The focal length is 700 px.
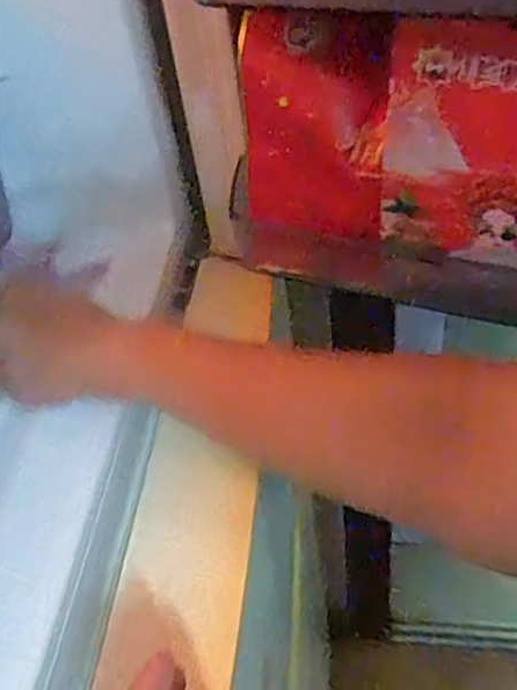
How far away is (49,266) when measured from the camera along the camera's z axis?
0.560 m

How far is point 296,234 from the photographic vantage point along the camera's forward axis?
0.414 metres

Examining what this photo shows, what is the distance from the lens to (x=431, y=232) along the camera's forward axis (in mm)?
368

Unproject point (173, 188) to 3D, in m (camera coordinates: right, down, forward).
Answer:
(-0.070, -0.129, 0.558)

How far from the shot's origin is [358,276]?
40.7 centimetres

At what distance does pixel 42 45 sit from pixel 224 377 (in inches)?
10.46

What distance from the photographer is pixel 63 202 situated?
0.546 m

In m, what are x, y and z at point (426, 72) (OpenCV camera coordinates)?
(0.080, -0.129, 0.316)

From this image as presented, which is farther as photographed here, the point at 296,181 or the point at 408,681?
the point at 408,681

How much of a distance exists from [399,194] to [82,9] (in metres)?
0.260

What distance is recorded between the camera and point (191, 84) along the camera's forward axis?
472 millimetres

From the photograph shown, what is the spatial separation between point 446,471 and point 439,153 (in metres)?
0.164

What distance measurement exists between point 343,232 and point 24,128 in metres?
0.270

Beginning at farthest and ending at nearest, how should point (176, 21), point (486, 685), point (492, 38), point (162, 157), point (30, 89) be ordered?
point (486, 685) > point (162, 157) > point (30, 89) > point (176, 21) > point (492, 38)

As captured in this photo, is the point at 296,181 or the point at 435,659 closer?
the point at 296,181

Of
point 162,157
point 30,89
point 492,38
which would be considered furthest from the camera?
point 162,157

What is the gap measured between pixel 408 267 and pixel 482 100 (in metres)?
0.105

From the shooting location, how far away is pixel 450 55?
304 millimetres

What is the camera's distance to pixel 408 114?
0.334 m

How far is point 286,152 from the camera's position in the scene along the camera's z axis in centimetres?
38.8

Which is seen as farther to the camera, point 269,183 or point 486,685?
point 486,685

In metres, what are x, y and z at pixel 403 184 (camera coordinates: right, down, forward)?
(0.076, -0.084, 0.356)

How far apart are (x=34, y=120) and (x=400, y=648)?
1.243 metres
